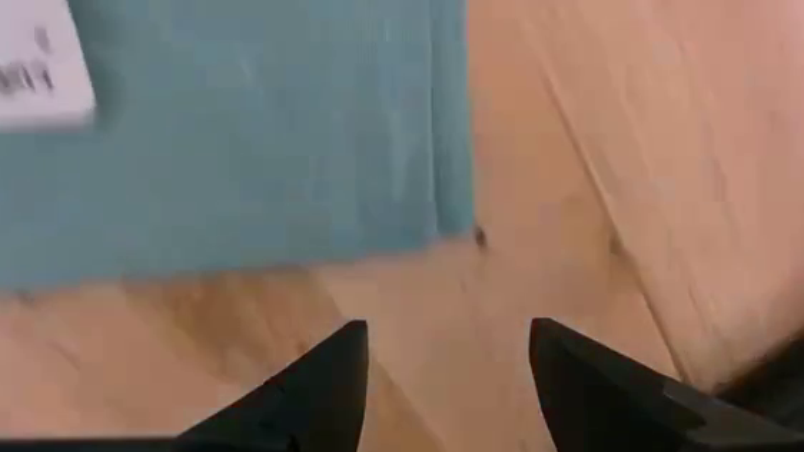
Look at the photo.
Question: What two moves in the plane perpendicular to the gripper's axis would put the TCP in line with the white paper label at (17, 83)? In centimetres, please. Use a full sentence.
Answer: In the tool frame, pointing the fingers straight at the white paper label at (17, 83) calls for a shift of 9.6 centimetres to the left and 5.6 centimetres up.

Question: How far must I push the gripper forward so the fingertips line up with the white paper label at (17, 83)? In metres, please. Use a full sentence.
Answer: Ignoring sideways offset, the white paper label at (17, 83) is ahead of the fingertips along the gripper's pointing direction by 0.013 metres.

